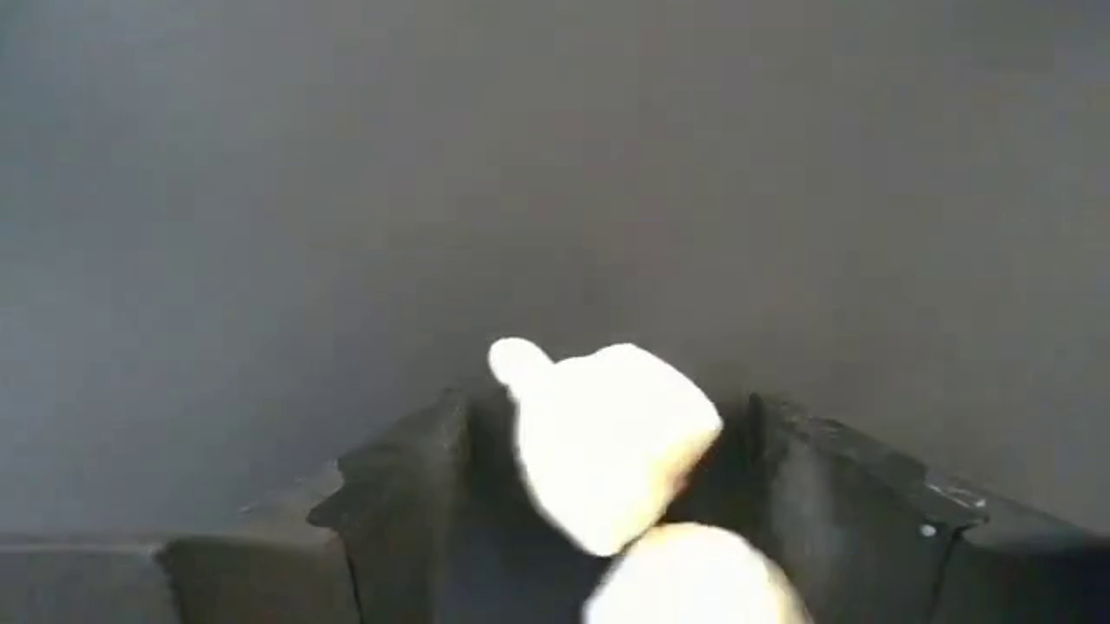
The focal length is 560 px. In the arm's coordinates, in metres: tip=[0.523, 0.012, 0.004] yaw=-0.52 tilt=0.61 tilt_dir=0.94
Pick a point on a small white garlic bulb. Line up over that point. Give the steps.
Small white garlic bulb: at (607, 441)
Where the gripper would land: (611, 416)
Error right in the image ≈ -0.003 m
Error up in the image ≈ -0.005 m
Image right, in the arm's axes = (cos(yaw), sin(yaw)) = (cos(-0.52), sin(-0.52)) = (0.868, -0.497)
Image up, in the arm's axes = (-sin(yaw), cos(yaw)) = (0.497, 0.868)
Move = error right · image right + error up · image up = -0.003 · (0.868, -0.497) + (-0.005) · (0.497, 0.868) = (-0.005, -0.003) m
Goal = tip + move = (0.523, 0.012) + (-0.005, -0.003) = (0.518, 0.009) m
Length of the move = √((-0.005)² + (-0.003)²) = 0.006 m
Lined up to begin with (within 0.02 m)? 0.006 < 0.02, so yes
